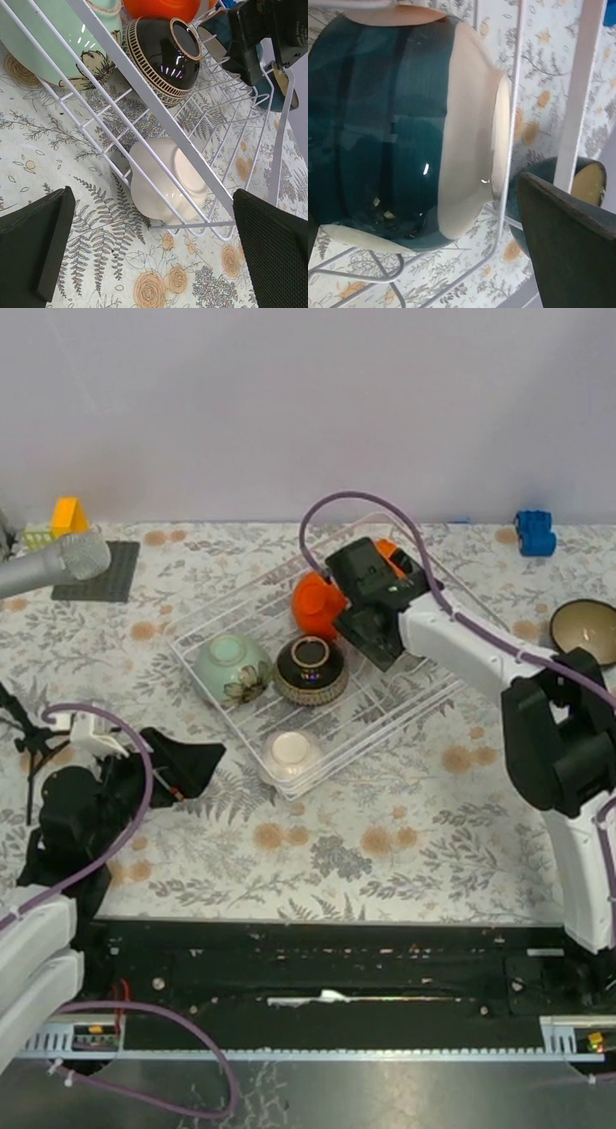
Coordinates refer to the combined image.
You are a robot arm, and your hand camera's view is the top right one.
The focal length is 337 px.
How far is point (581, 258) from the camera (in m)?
0.088
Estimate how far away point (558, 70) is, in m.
0.359
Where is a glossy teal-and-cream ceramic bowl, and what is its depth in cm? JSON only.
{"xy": [385, 126], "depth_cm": 10.1}
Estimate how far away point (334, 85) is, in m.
0.104
